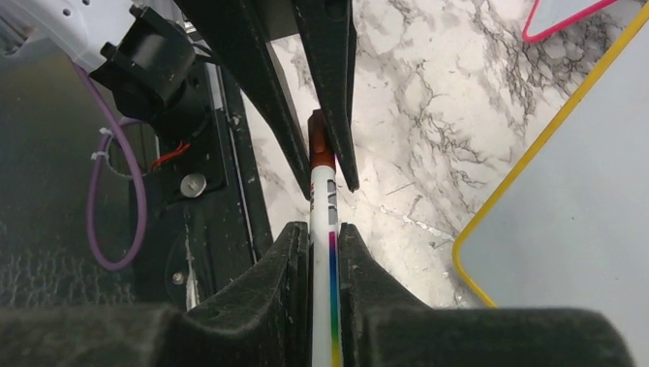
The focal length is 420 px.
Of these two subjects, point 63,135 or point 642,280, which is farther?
point 63,135

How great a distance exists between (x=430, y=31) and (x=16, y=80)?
580mm

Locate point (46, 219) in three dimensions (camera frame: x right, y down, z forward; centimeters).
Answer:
(-31.9, 4.1, 49.2)

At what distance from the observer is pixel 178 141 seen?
49.1 centimetres

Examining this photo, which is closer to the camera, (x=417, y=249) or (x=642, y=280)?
(x=642, y=280)

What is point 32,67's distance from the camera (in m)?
0.617

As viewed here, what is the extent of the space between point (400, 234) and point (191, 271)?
21.1cm

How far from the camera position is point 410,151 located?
43.7 cm

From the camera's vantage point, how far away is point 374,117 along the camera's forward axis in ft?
1.523

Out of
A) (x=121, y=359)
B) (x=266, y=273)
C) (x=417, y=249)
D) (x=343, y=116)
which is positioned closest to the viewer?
(x=121, y=359)

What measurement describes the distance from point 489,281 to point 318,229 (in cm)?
23.7

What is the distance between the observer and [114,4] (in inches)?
14.48

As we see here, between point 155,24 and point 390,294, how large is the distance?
384mm

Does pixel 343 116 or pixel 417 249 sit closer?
pixel 343 116

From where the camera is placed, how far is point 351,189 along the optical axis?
7.22 inches

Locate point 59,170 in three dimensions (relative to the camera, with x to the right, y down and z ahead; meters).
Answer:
(-0.322, -0.015, 0.520)

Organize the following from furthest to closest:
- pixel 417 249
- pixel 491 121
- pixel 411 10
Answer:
pixel 411 10, pixel 491 121, pixel 417 249

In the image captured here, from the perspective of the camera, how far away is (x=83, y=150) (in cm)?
52.7

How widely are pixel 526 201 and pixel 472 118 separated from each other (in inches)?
6.78

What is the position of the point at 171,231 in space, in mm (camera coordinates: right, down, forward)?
(-160, 51, 450)

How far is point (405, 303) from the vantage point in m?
0.079

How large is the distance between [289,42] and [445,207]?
29.5cm

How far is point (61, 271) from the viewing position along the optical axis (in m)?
0.457
